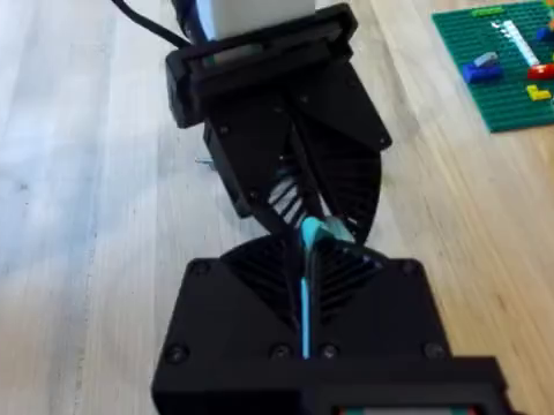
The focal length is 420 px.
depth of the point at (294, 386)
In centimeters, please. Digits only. 9.9
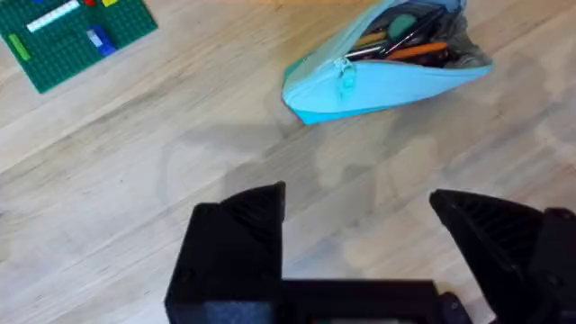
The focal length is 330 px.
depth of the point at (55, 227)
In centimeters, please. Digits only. 39.7
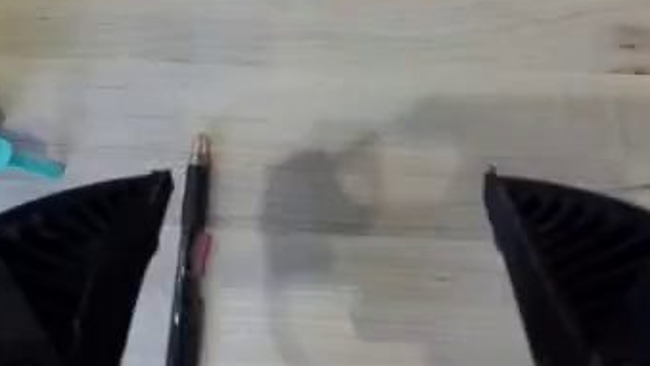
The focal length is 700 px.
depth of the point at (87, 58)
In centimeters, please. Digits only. 39.3
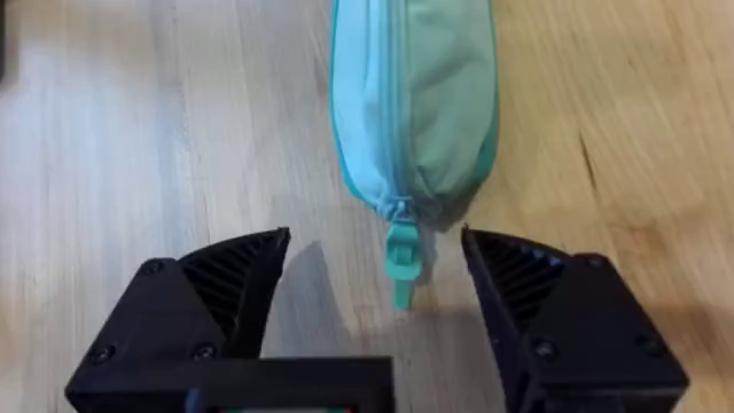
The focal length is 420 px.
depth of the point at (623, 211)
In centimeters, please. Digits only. 21.0
